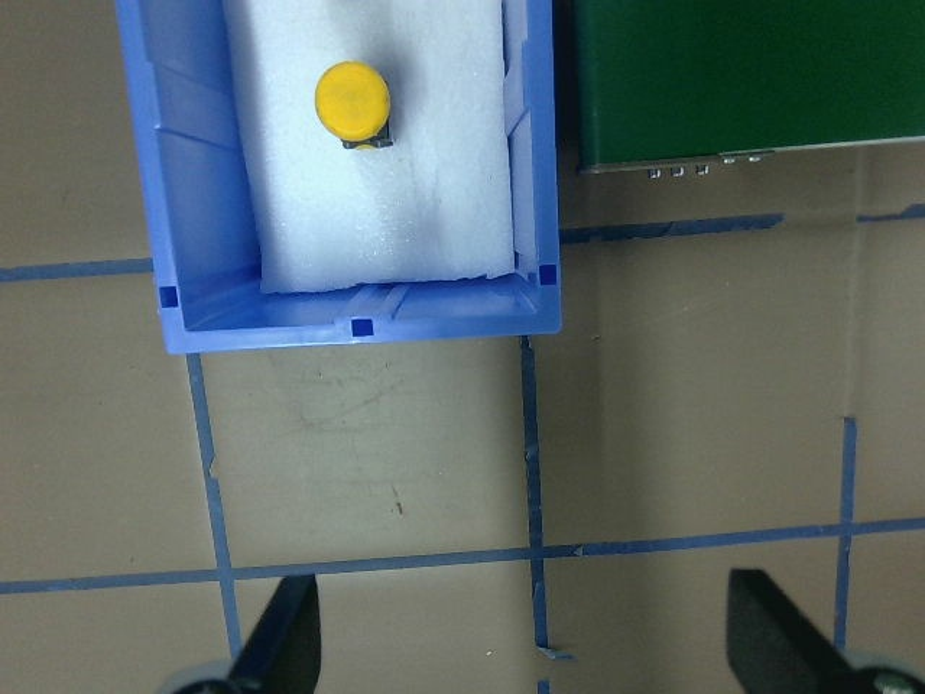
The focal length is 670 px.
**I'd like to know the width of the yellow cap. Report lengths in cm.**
3.8

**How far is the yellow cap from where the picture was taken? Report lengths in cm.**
34.3

